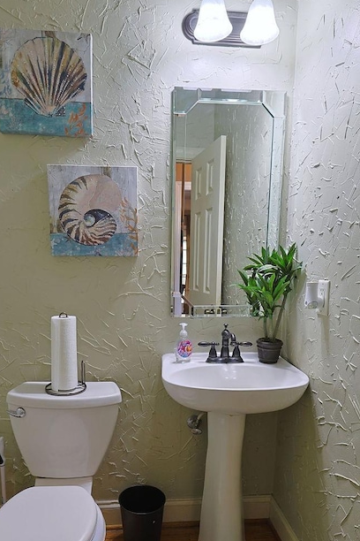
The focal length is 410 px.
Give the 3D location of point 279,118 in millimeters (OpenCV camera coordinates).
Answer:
(392, -594, 1731)

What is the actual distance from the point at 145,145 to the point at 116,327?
0.72 meters

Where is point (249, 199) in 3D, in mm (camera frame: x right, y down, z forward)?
(283, -283, 1747)

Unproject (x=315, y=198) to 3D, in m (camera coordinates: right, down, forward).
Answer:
(0.47, -0.24, 1.48)

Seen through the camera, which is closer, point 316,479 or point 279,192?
point 316,479

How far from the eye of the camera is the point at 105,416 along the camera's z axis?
1468mm

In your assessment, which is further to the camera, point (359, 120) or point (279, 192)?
point (279, 192)

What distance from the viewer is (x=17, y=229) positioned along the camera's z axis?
5.18ft

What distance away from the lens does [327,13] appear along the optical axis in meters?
1.46

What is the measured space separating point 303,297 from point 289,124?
70 centimetres

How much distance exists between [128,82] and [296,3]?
71cm

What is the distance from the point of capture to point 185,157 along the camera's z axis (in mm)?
1664

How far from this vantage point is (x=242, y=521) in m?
1.53

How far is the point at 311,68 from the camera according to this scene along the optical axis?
1.55 metres

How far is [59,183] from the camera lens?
1.57 m

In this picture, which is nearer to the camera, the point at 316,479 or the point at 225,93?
the point at 316,479

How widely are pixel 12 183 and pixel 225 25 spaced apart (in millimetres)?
946

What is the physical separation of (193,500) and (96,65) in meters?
1.83

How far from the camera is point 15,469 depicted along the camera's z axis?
162 centimetres

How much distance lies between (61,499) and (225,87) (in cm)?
160

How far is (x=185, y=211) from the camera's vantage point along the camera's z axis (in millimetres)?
1670
